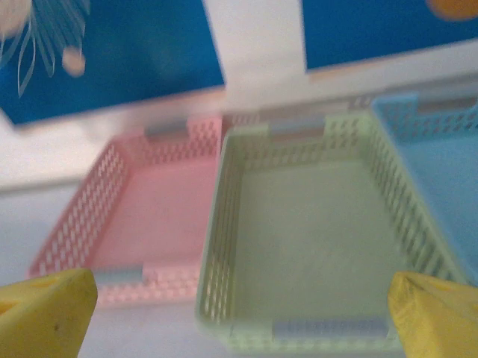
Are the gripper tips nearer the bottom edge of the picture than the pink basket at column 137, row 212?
yes

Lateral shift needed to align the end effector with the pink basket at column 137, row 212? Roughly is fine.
17 centimeters left

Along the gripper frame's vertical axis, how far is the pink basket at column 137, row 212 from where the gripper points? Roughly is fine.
19 centimeters down

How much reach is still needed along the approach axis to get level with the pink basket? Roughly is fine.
33 centimeters

